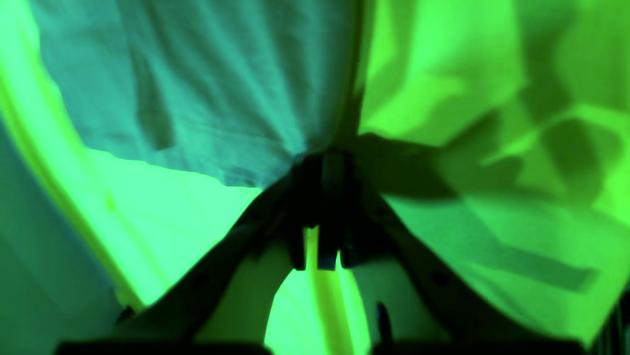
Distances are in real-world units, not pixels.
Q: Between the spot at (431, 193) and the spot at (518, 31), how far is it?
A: roughly 6.8 cm
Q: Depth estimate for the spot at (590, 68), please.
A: roughly 7.7 cm
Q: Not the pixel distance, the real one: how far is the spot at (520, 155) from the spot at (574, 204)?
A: roughly 2.7 cm
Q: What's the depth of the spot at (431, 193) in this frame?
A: roughly 12.4 cm
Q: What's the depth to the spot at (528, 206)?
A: roughly 10.6 cm
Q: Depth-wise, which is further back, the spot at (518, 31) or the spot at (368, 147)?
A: the spot at (368, 147)
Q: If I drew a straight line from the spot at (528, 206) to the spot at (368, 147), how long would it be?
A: roughly 6.9 cm
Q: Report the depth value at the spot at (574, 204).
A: roughly 9.8 cm
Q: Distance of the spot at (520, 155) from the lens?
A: roughly 9.8 cm
